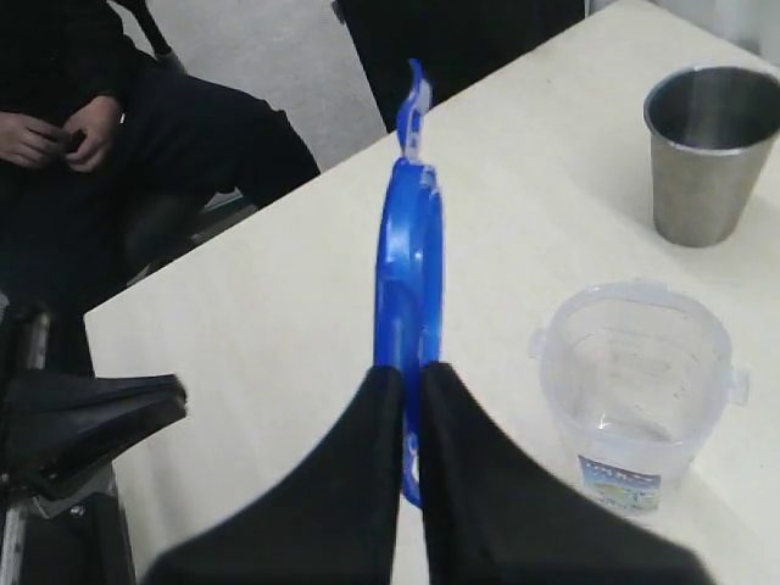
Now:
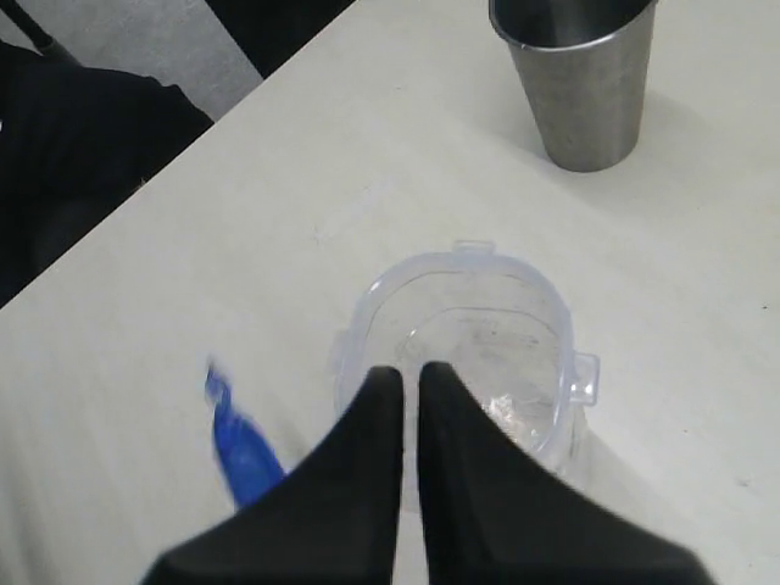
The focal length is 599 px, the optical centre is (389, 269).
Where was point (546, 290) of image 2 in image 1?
[708, 323]
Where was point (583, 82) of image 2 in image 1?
[711, 175]
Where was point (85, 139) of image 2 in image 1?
[197, 145]
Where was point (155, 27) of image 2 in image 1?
[244, 50]
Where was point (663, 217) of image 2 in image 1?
[752, 294]
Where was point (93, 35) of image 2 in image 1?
[184, 48]
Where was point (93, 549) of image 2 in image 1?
[231, 489]
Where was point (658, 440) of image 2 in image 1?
[735, 471]
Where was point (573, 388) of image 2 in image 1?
[729, 395]
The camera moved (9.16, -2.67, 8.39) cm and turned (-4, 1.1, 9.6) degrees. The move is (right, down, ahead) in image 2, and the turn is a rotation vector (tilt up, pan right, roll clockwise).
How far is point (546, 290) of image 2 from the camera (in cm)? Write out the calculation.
Match in image 1: (708, 323)
Lens distortion: small
Corrected for the turn = (708, 323) rotated by (4, -1.1, -9.6) degrees = (694, 229)
Shift in x = 694 − 546 = 148 px
Pixels from centre = 694 − 389 = 305 px
Depth = (focal length × move right − pixels from centre × move ahead) ÷ shift = (599 × 9.16 − 305 × 8.39) ÷ 148 = (5486.84 − 2558.95) ÷ 148 = 2927.89 ÷ 148 = 19.8 cm
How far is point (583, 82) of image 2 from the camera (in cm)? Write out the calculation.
Match in image 1: (711, 175)
Lens distortion: small
Corrected for the turn = (711, 175) rotated by (4, -1.1, -9.6) degrees = (678, 81)
Shift in x = 678 − 583 = 95 px
Pixels from centre = 678 − 389 = 289 px
Depth = (focal length × move right − pixels from centre × move ahead) ÷ shift = (599 × 9.16 − 289 × 8.39) ÷ 95 = (5486.84 − 2424.71) ÷ 95 = 3062.13 ÷ 95 = 32.2 cm
